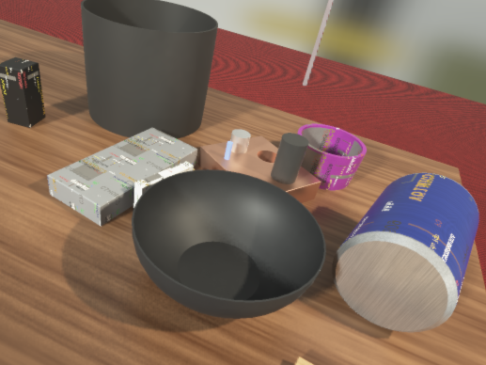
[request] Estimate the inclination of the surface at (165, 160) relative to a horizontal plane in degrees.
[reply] 1
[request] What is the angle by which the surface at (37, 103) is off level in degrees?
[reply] 90
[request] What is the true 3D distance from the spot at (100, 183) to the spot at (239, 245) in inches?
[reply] 4.7
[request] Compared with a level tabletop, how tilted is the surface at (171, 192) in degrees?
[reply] 74
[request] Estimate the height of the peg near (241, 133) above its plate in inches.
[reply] 0.7
